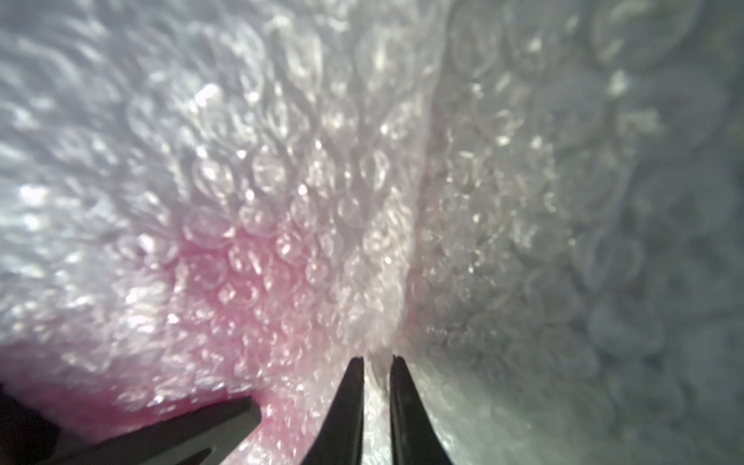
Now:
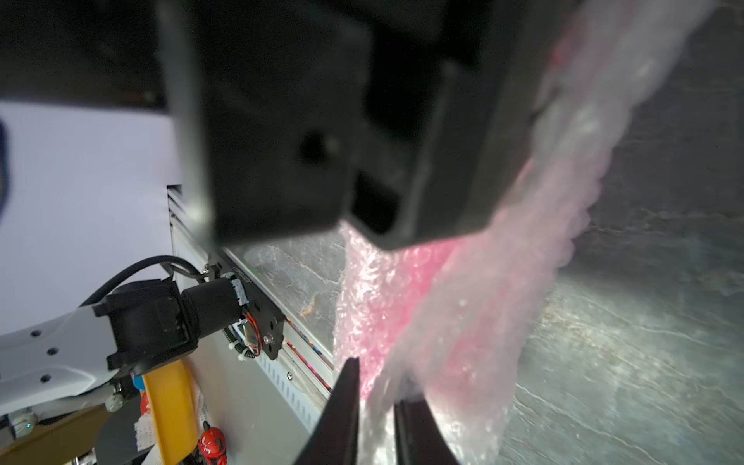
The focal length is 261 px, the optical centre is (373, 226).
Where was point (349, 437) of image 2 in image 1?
on the gripper
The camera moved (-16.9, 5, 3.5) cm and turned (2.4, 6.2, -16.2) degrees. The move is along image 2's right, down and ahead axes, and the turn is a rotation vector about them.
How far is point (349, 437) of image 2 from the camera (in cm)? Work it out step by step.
In image 1: it moves with the camera, so can't triangulate
Depth by eye ~ 6.2 cm
